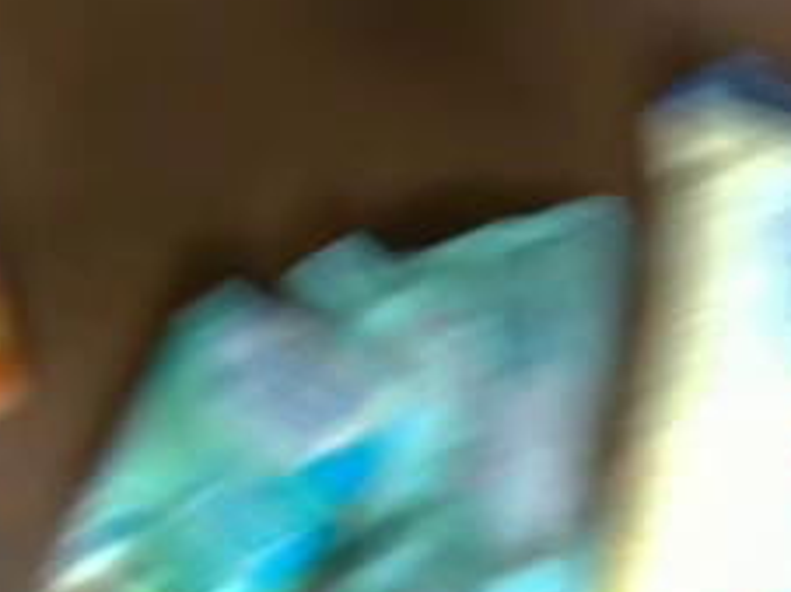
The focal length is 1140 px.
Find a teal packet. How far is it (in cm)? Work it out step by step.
Location: (243, 457)
Edges: (122, 431), (329, 541)
Apparent size = sqrt((329 - 122)**2 + (541 - 431)**2) = 234 px
Actual size ~ 5.1 cm
Distance = focal length * actual size / apparent size = 1140 * 5.1 / 234 = 24.8 cm
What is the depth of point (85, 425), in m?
0.276
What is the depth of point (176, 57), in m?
0.281
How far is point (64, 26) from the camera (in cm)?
27.7
